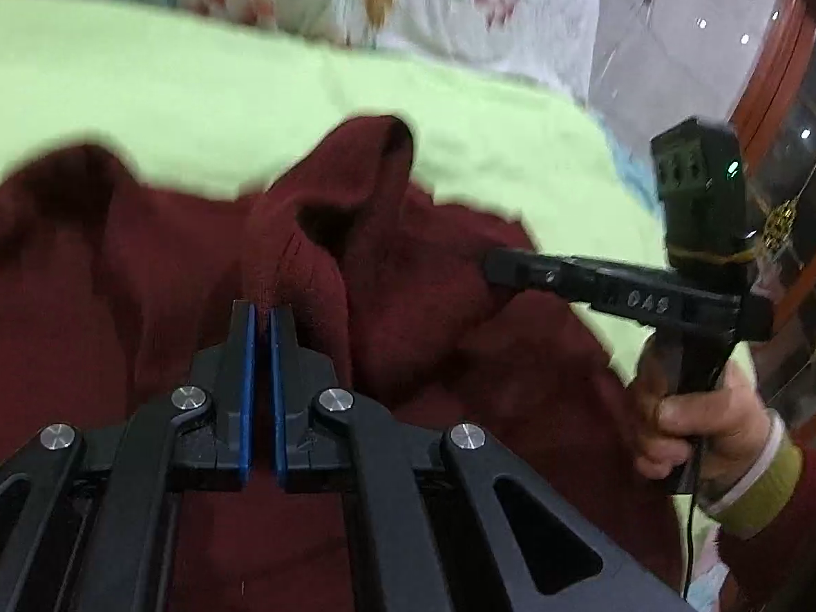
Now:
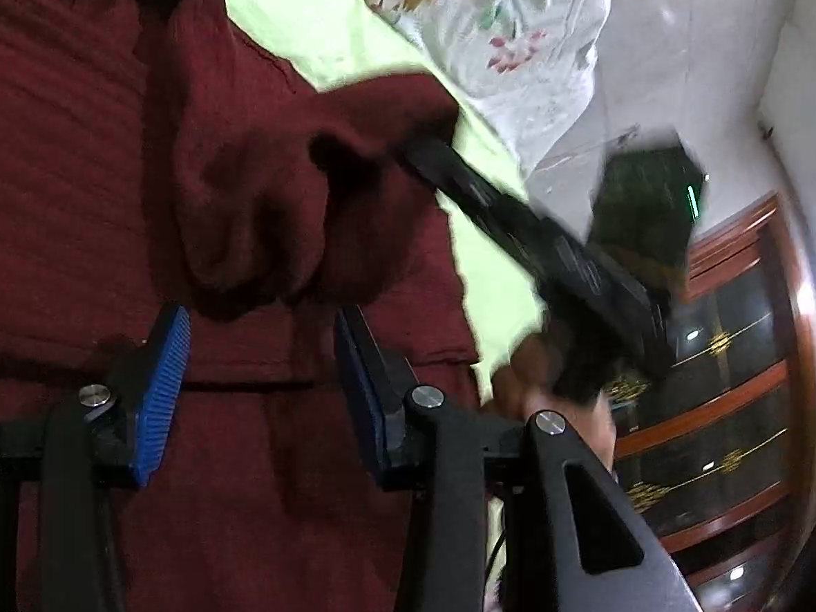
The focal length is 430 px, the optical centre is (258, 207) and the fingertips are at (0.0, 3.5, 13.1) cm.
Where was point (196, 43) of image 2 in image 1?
[131, 249]
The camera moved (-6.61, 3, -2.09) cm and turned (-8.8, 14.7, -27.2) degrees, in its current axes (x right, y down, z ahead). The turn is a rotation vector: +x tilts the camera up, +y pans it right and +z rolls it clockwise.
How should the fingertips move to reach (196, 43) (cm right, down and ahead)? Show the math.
In image 1: (131, 249)
Lens distortion: small
With the camera's turn undone = (131, 249) rotated by (8.8, -14.7, 27.2) degrees = (11, 87)
Parallax in x = 11 - 196 = -185 px
Pixels from centre = 11 - 258 = -247 px
Depth = (focal length * move right - pixels from centre * move ahead) / parallax = (430 * (-6.61) - (-247) * (-2.09)) / (-185) = (-2842.3 - 516.23) / (-185) = -3358.53 / (-185) = 18.2 cm
Right of the camera ~ -2.8 cm
Down from the camera ~ -7.4 cm
Offset = (right, down, depth) - fingertips = (-2.8, -7.4, 18.2) - (0.0, 3.5, 13.1) = (-2.8, -10.9, 5.1) cm
Between the fingers? no
